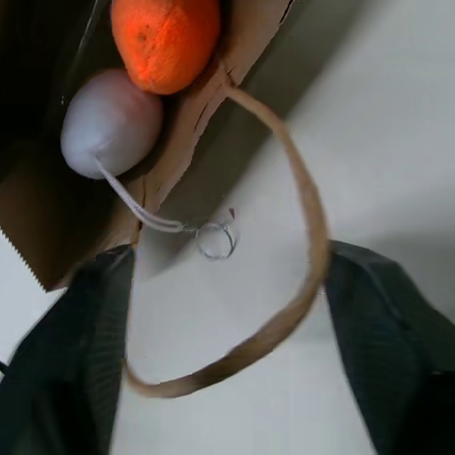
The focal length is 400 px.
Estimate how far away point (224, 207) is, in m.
0.18
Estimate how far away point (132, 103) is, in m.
0.17
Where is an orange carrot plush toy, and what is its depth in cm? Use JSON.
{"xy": [166, 21], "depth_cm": 14.6}
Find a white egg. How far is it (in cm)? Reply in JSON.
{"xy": [113, 118], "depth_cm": 17.1}
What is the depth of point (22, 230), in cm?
21.0
